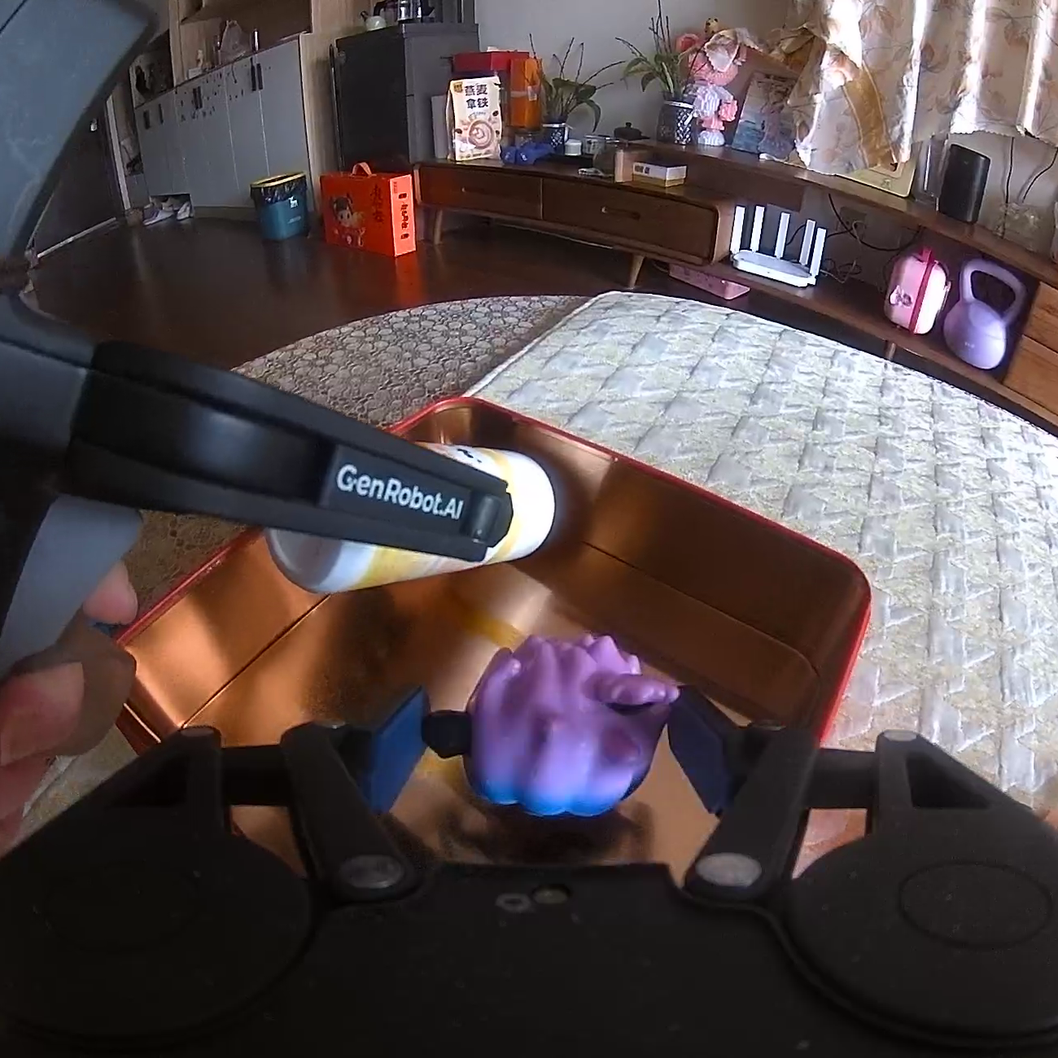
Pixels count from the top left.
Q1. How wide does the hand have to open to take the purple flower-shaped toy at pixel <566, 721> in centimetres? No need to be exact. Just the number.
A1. 4

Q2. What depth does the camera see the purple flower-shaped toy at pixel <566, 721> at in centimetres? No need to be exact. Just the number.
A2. 12

